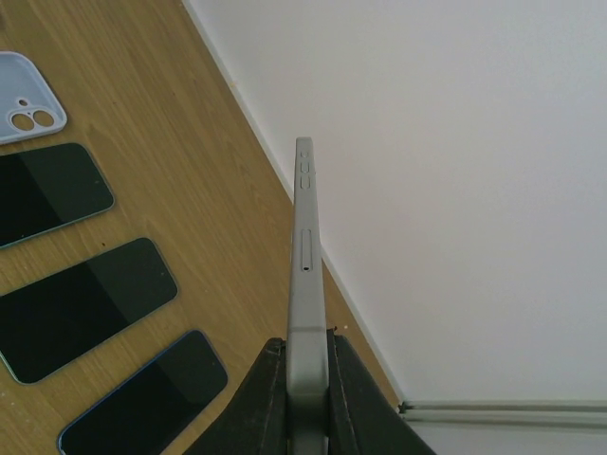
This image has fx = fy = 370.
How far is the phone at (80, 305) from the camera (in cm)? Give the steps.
Actual size ≈ 6.8 cm
Endpoints: (61, 271), (101, 342)
Size in the image = √((101 - 61)² + (342 - 271)²) = 81 px
Distance = focal length · actual size / size in the image = 370 · 6.8 / 81 = 31.1 cm
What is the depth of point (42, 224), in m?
0.305
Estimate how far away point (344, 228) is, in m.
0.580
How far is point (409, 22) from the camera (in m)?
0.416
